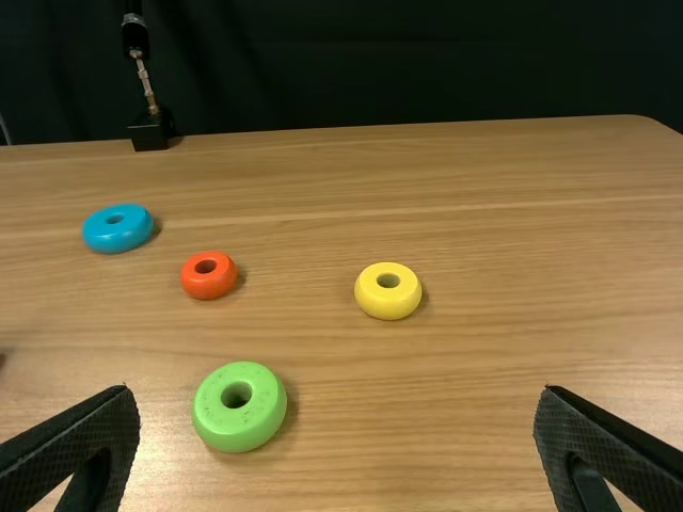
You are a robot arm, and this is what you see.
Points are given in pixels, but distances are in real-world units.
Distance between the spot at pixel (577, 422) and the spot at pixel (469, 448) please
No need to be exact. Don't use digits.
seventeen centimetres
What is the depth value of the spot at pixel (264, 270)? No need to be exact. Don't use digits.
thirty-five centimetres
what depth is the spot at pixel (577, 422) at
No need to be exact. Don't use digits.
eight centimetres
Along the viewing direction, how far away is the spot at pixel (253, 480)? No need to be exact. Don't use digits.
twenty-two centimetres
